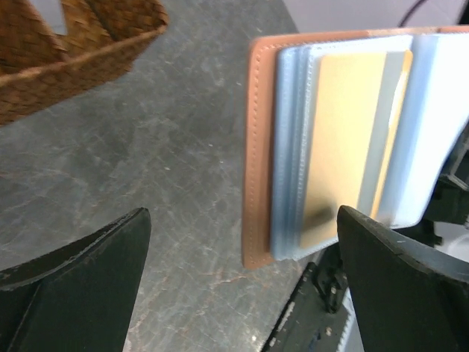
With respect to the gripper, is the brown woven divided basket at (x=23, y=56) located on the left or on the right? left
What's the depth of the brown woven divided basket in this frame? Roughly is fine. 22 cm
